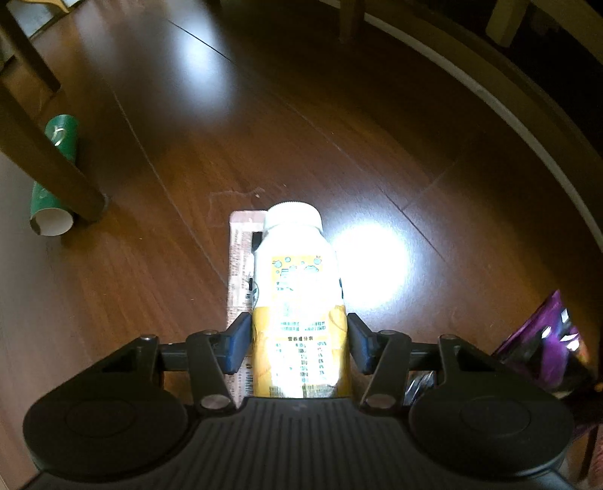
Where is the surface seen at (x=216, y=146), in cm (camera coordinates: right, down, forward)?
(-7.6, -9.6, 23.4)

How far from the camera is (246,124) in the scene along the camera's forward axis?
0.24 m

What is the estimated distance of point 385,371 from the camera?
75mm

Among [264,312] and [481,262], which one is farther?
[481,262]

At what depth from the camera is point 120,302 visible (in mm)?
192

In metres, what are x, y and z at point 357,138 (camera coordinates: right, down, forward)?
(0.051, -0.104, 0.240)

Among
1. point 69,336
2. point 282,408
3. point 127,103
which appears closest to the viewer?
point 282,408

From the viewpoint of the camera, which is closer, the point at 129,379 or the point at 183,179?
the point at 129,379

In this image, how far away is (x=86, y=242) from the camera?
20.6cm

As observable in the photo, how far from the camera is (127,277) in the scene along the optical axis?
7.79 inches

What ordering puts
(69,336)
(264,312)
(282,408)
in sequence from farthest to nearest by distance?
(69,336) > (264,312) > (282,408)

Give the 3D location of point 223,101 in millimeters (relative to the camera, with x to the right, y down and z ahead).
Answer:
(-79, -154, 253)

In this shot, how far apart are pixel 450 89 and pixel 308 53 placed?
17.9 centimetres

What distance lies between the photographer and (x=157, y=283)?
19.7cm

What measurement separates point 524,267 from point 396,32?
1.152 ft

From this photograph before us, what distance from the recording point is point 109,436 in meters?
0.04

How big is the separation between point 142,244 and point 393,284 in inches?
7.90

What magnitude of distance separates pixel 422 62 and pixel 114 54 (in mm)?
483

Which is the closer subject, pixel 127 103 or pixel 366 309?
pixel 366 309

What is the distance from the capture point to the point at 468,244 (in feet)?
0.70

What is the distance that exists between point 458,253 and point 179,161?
25.6 centimetres

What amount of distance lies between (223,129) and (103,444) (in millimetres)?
257

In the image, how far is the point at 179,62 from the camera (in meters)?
0.28
